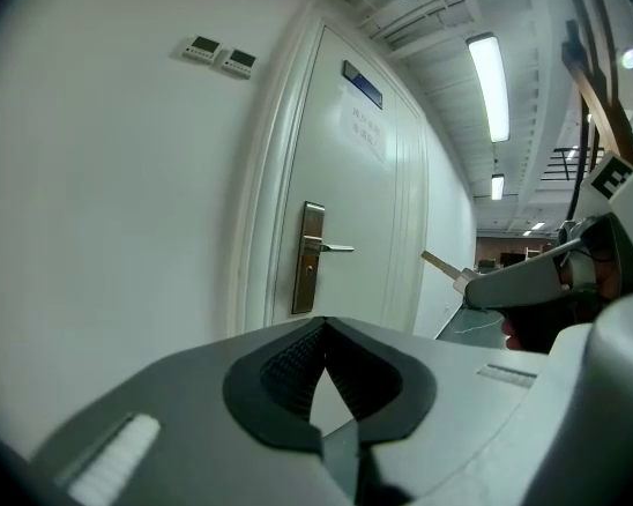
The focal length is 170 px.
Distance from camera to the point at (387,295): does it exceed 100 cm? No
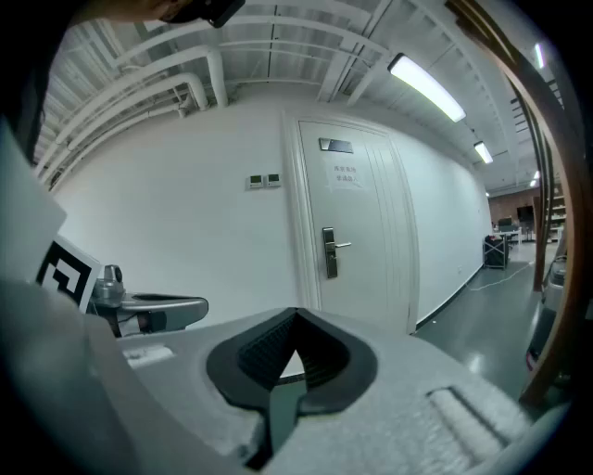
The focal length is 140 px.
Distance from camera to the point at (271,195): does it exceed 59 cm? Yes
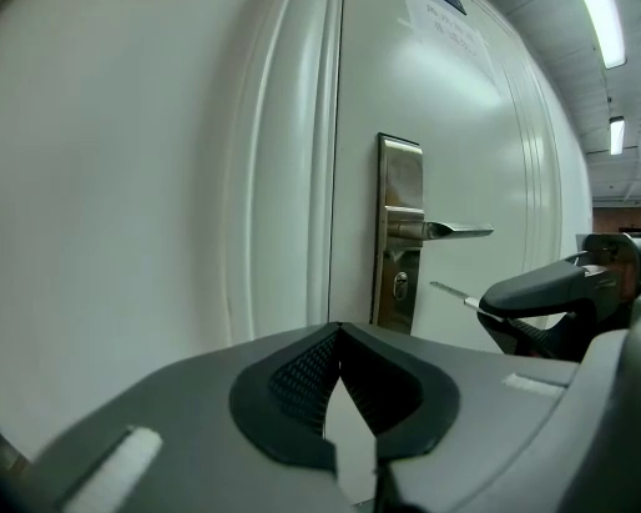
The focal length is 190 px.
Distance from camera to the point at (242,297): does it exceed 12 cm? Yes
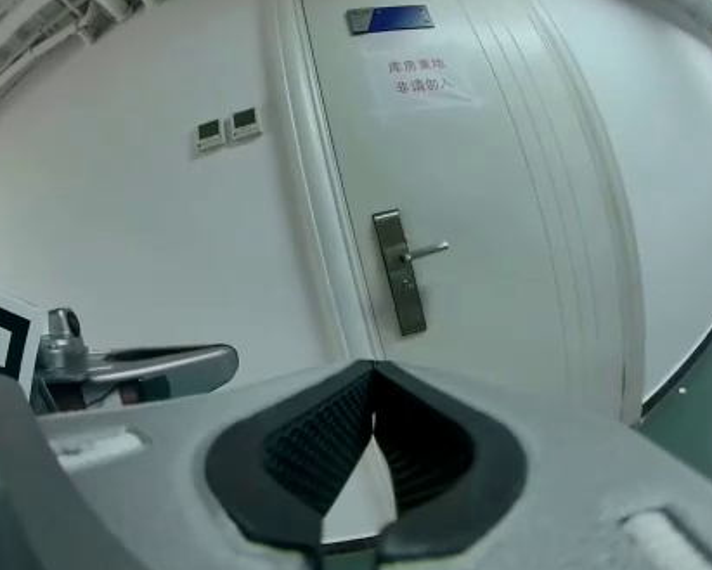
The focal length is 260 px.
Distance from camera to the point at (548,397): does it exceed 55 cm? Yes
